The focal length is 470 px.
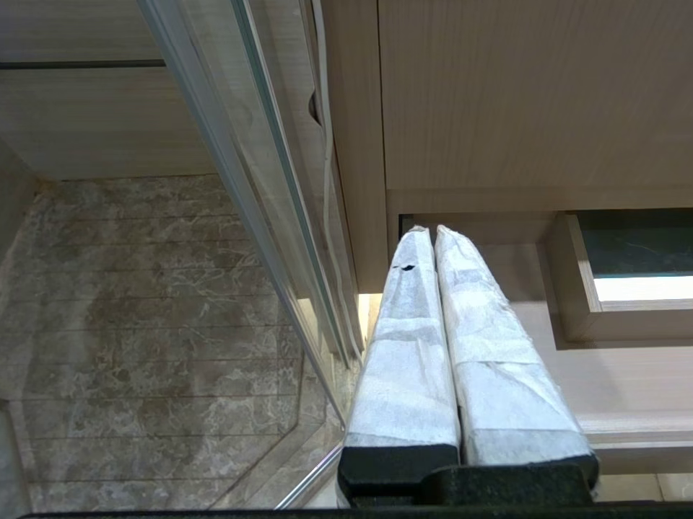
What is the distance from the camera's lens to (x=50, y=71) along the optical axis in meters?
1.013

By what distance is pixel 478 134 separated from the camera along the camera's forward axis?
0.523 meters

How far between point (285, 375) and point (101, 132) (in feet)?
2.336

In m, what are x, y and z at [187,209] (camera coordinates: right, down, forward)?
(-0.387, -0.123, 1.195)

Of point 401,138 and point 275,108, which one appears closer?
point 275,108

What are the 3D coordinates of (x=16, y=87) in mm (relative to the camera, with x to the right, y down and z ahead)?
(-681, -357, 1046)

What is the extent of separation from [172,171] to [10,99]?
343 millimetres

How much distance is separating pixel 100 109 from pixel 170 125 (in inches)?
5.54

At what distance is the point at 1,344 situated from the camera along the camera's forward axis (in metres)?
1.026

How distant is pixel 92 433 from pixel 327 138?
2.533 ft

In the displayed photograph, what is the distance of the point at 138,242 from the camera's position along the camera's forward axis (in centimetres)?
114.8

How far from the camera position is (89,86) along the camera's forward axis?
3.407 ft

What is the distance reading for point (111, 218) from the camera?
1192mm

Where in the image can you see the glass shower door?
[246,187]

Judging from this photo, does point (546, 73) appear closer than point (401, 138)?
Yes

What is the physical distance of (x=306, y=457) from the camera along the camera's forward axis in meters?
0.852

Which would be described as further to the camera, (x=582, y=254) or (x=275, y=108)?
(x=582, y=254)

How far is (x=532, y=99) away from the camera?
480 mm
